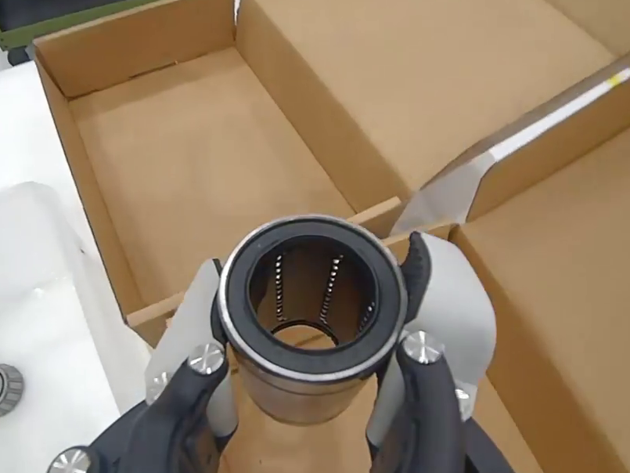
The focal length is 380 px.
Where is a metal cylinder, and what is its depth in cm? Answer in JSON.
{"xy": [311, 302], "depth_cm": 14.0}
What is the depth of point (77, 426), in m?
0.265
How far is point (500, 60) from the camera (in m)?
0.291
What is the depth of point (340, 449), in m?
0.255
